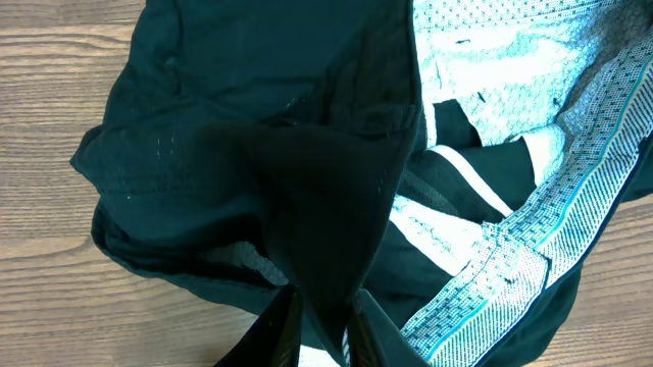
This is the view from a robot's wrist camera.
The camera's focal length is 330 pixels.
does the camera sit more than 50 centimetres from the surface at (198, 313)
Reply YES or NO. NO
The surface at (281, 280) is how far from the camera? No need to be exact. Don't use digits. twenty-four centimetres
Depth to the surface at (101, 312), please. No need to be exact. Don't use digits. twenty-eight centimetres
The surface at (333, 126) is it farther from camera than the surface at (171, 318)? Reply YES or NO. NO
Work out how far the surface at (97, 23) is from the camera's viewpoint. No need to be exact. Don't use digits. twenty-five centimetres
